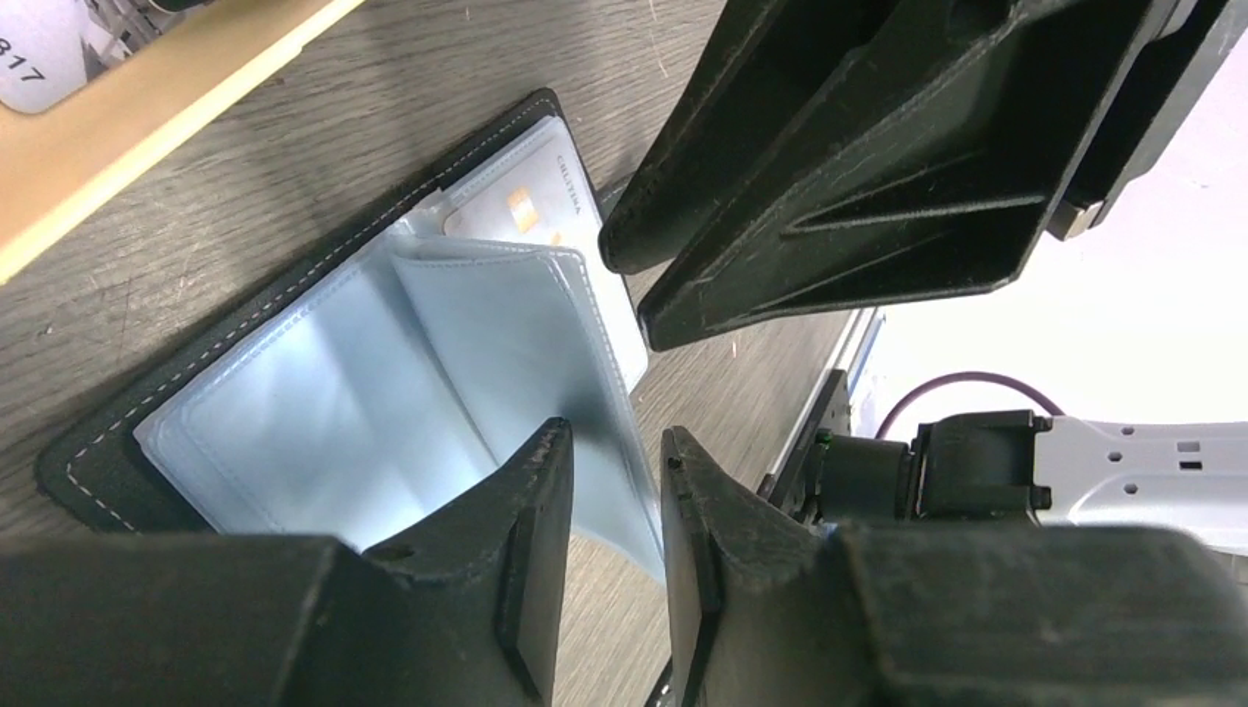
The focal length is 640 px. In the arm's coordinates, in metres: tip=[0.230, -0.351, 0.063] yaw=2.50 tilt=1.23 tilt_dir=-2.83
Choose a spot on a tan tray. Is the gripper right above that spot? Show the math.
Tan tray: pixel (80, 148)
Where the gripper would land: (497, 425)
Offset right in the picture ≈ -0.095 m
Offset up in the picture ≈ 0.044 m
Picture right, in the arm's axes = (cos(yaw), sin(yaw)) = (cos(2.50), sin(2.50)) = (-0.801, 0.598)
Picture up, in the arm's axes = (-sin(yaw), cos(yaw)) = (-0.598, -0.801)
Move = offset right · picture right + offset up · picture up = -0.095 · (-0.801, 0.598) + 0.044 · (-0.598, -0.801) = (0.050, -0.092) m
New position = tip + move = (0.230, -0.351) + (0.050, -0.092) = (0.280, -0.443) m
Length of the move = √(0.050² + (-0.092)²) = 0.105 m
Lined up (within 0.02 m)? 0.105 ≥ 0.02, so no
